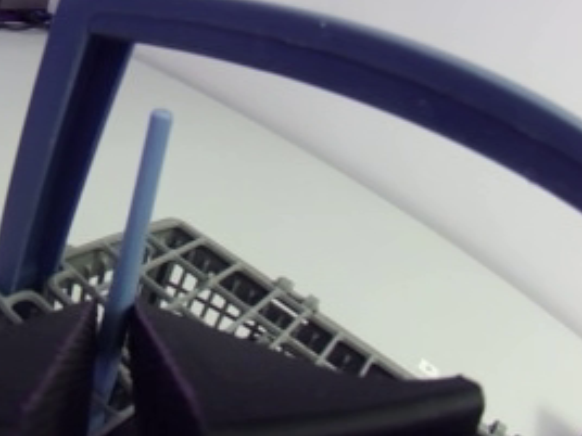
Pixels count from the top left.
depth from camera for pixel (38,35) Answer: 74.2 centimetres
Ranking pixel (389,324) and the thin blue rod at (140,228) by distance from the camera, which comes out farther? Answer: Pixel (389,324)
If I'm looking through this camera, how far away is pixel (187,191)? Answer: 46.3 centimetres
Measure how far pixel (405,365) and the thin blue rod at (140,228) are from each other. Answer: 32.3 centimetres
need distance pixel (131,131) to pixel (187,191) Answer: 12.9 centimetres
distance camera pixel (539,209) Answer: 56.8 centimetres
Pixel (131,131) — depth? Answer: 53.1 centimetres
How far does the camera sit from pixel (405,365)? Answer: 37.4 centimetres
